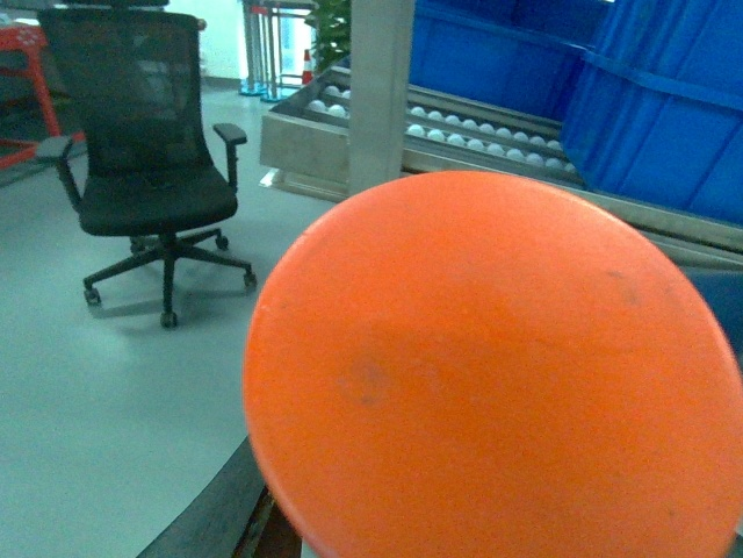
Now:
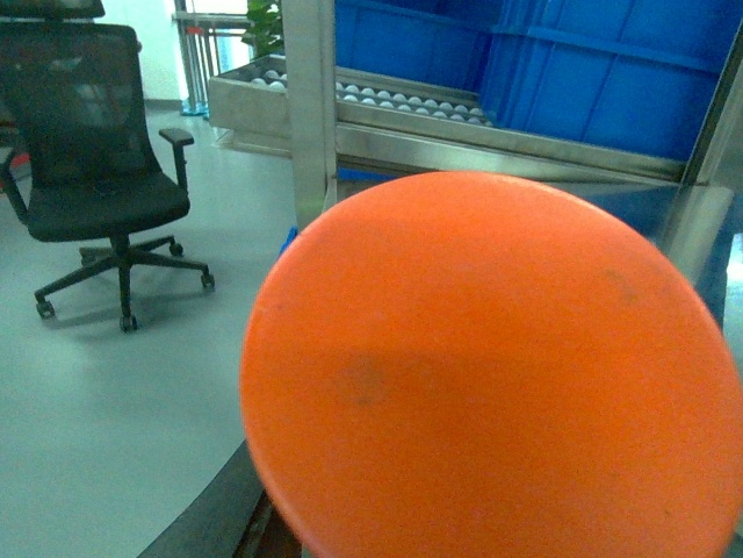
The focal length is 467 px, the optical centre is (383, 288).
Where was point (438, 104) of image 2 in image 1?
[512, 133]
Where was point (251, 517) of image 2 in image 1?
on the gripper
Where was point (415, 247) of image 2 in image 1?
moved
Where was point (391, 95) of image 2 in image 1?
[461, 121]
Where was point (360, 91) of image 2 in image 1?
[427, 114]
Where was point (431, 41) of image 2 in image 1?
[511, 60]
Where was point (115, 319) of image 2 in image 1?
[157, 312]
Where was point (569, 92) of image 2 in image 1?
[679, 151]
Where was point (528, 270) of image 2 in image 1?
moved
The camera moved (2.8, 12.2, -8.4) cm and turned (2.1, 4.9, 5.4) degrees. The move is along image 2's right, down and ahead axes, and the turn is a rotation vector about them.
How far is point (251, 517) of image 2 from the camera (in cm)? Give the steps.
Same point in image 1: it moves with the camera, so can't triangulate
Depth by eye ≈ 6.9 cm
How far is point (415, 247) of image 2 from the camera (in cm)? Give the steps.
Same point in image 1: it moved, so can't triangulate
Depth by eye ≈ 7.0 cm
